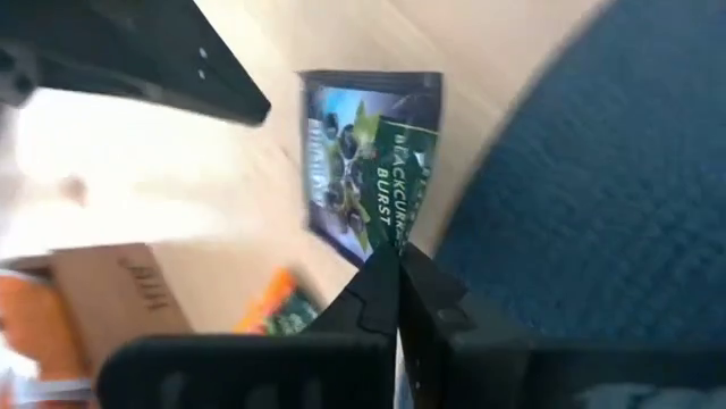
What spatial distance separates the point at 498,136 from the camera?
11.5cm

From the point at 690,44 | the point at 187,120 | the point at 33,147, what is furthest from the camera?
the point at 33,147

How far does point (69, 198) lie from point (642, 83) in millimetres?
370

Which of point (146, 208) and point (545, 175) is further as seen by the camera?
point (146, 208)

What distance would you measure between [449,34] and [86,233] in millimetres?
296

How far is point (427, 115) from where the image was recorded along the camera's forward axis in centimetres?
9.9

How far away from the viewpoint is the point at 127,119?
24.4cm

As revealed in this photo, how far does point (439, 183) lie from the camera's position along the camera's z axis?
0.13 metres

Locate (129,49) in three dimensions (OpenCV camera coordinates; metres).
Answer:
(-0.066, -0.044, 0.105)

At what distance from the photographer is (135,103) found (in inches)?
9.41

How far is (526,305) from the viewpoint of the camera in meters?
0.11

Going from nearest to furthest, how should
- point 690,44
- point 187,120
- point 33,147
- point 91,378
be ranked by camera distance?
1. point 690,44
2. point 91,378
3. point 187,120
4. point 33,147

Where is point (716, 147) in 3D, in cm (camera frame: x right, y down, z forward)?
(8.5, -1.3, 8.7)

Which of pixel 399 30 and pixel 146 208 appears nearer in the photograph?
pixel 399 30

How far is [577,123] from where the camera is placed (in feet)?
0.34

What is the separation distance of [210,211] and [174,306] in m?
0.06

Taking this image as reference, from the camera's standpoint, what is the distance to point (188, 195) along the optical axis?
0.674 feet

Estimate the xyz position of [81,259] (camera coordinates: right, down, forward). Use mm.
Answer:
(-153, 31, 199)

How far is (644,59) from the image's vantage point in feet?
0.31

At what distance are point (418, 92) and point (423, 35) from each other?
0.04 meters

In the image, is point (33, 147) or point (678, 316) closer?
point (678, 316)

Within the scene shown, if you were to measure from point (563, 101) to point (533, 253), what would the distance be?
4.5cm

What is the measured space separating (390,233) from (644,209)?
67 millimetres
